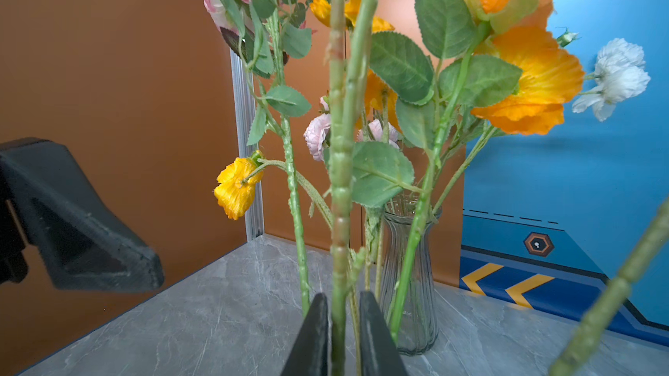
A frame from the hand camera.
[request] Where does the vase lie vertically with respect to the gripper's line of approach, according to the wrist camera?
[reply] Down: 12.9 inches
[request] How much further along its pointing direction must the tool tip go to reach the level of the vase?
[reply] 7.3 inches
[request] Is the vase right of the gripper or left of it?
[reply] Right
